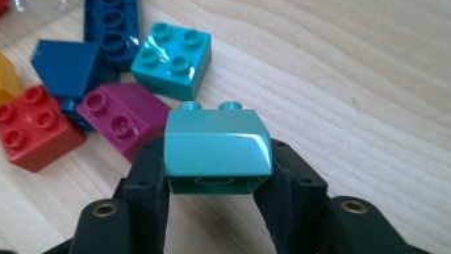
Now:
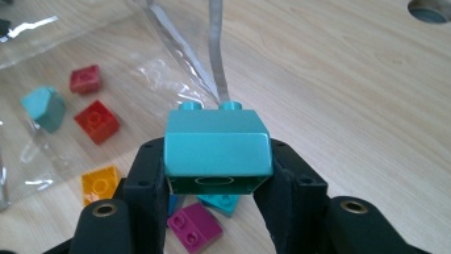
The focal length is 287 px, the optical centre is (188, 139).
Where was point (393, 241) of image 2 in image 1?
on the gripper
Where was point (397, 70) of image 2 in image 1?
out of view
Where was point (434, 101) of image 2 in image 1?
out of view
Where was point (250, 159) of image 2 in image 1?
moved
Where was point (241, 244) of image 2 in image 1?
hidden
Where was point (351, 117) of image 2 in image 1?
out of view
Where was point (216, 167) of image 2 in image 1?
moved
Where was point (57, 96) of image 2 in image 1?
out of view
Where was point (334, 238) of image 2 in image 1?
on the gripper
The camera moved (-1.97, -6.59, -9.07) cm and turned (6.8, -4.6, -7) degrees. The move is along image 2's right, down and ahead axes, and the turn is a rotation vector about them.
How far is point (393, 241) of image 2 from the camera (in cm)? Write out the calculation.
Same point in image 1: it moves with the camera, so can't triangulate
Depth ≈ 5.8 cm
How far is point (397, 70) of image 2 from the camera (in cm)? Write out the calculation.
Same point in image 1: out of view, so can't triangulate
Depth ≈ 29.4 cm
